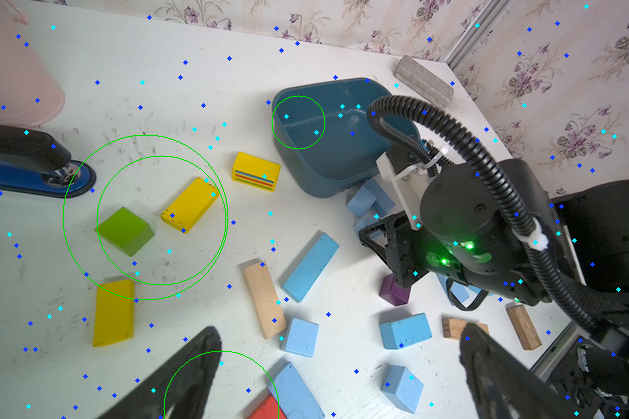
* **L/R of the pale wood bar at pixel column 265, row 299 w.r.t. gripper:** left
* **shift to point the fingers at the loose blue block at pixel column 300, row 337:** 4.3 centimetres left, 14.9 centimetres down
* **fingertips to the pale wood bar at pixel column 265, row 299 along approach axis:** 13.2 centimetres
